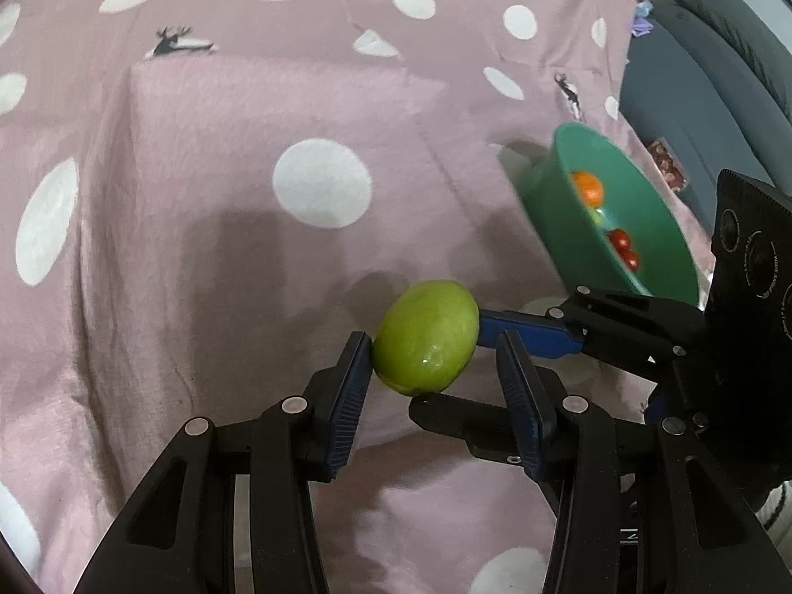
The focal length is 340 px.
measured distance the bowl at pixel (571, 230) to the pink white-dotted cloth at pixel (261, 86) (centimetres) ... 23.7
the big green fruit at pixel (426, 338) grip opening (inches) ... 1.3
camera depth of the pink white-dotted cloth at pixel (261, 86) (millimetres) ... 201
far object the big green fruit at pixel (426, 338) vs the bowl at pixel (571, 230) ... bowl
